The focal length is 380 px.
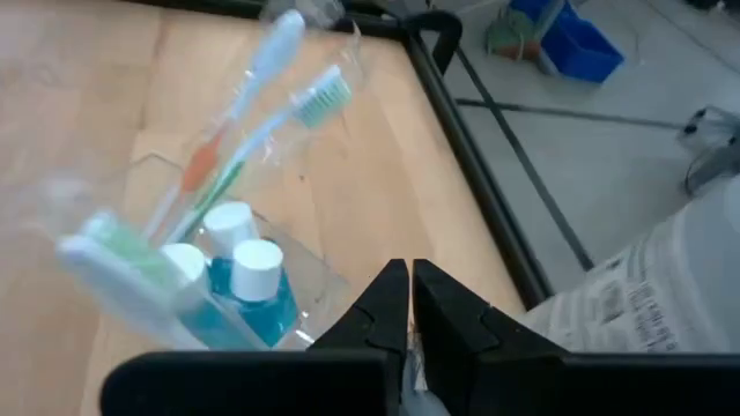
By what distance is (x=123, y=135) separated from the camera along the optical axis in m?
0.30

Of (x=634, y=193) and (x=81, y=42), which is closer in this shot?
(x=81, y=42)

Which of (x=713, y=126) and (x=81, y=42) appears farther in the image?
(x=713, y=126)

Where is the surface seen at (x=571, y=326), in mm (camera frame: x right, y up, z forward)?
(76, -44, 141)

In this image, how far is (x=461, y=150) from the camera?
392mm

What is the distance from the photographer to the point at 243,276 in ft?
0.52

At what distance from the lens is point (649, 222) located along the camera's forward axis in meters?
1.86

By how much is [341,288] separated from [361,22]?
37.9cm

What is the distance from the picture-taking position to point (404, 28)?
1.669 feet

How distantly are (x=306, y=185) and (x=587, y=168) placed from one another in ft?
6.89

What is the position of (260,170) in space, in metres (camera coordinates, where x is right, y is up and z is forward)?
(-0.094, 0.034, 0.318)

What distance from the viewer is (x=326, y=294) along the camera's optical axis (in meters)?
0.27

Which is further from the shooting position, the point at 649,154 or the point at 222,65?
the point at 649,154

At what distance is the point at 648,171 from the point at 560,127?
0.57 meters

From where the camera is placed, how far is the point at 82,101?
0.31 m

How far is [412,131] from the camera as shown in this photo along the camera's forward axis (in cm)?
40.8

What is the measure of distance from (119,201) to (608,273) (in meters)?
0.30
